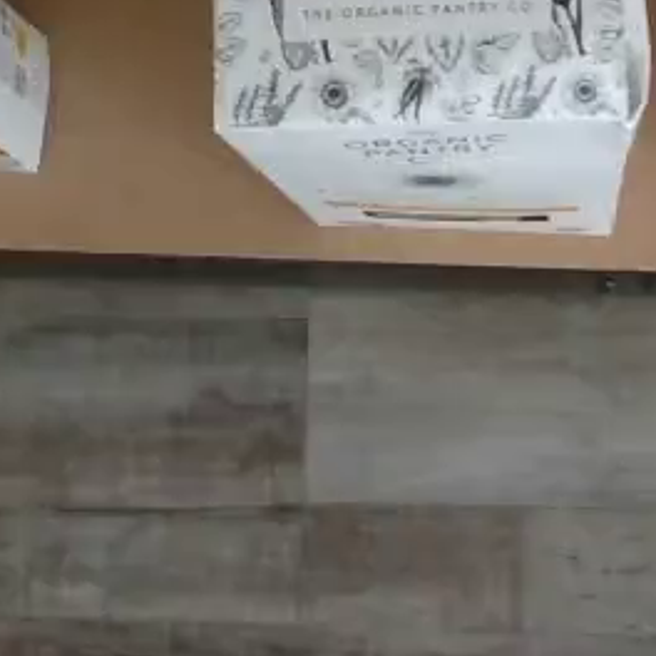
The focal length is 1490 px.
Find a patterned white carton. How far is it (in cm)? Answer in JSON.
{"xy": [441, 75], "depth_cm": 42.2}
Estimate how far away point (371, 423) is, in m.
0.670
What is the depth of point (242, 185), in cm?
61.4
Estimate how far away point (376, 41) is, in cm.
42.3
